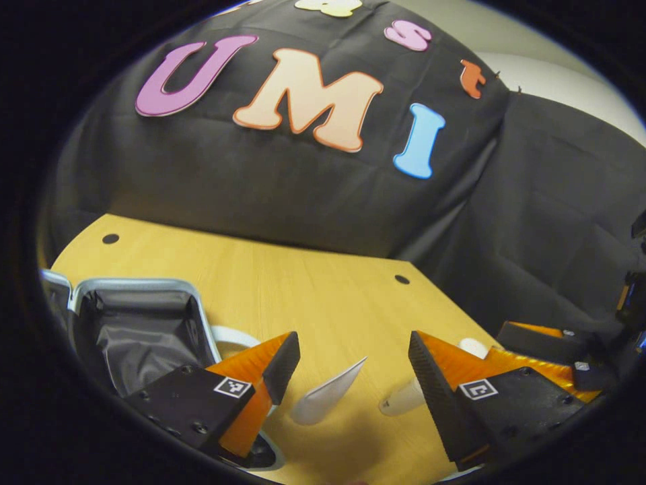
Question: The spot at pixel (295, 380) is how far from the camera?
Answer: ~22.8 cm.

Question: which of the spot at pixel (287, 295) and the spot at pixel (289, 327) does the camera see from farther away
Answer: The spot at pixel (287, 295).

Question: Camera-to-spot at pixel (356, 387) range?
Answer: ~23.4 cm.

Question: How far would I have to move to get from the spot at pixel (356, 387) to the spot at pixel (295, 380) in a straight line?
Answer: ~8.6 cm.

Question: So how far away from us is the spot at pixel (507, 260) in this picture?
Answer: ~57.3 cm.

